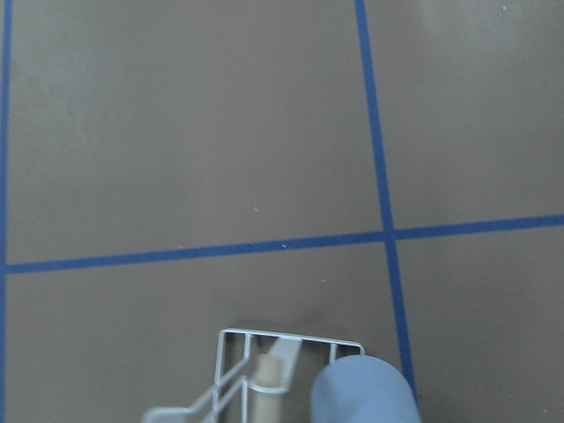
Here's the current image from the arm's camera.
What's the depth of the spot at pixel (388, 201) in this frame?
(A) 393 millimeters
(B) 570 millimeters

(A) 393 millimeters

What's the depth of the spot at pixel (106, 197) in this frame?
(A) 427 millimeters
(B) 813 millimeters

(A) 427 millimeters

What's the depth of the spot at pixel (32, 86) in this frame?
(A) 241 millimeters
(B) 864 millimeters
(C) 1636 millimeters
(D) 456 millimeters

(D) 456 millimeters

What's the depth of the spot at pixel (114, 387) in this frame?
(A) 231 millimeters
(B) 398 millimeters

(B) 398 millimeters

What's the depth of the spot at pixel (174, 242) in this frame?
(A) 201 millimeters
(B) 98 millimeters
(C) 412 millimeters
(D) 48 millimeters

(C) 412 millimeters

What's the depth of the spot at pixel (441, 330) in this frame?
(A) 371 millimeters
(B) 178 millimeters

(A) 371 millimeters

